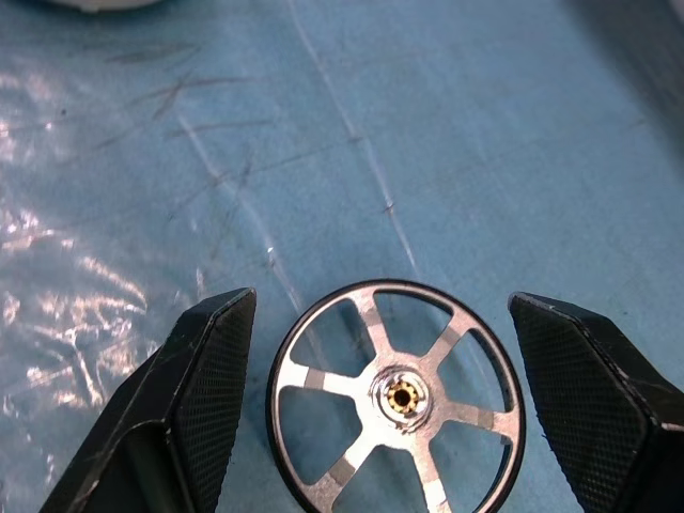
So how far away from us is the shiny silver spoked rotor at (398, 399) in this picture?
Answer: around 11.8 centimetres
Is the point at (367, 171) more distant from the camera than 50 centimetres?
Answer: no
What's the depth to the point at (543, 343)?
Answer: around 9.0 centimetres
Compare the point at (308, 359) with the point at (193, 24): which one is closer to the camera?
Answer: the point at (308, 359)
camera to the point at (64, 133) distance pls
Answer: around 14.9 centimetres
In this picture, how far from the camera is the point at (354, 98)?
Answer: around 20.7 centimetres
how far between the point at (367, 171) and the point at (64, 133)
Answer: around 12.0 centimetres
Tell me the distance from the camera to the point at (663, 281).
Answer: around 25.3 centimetres
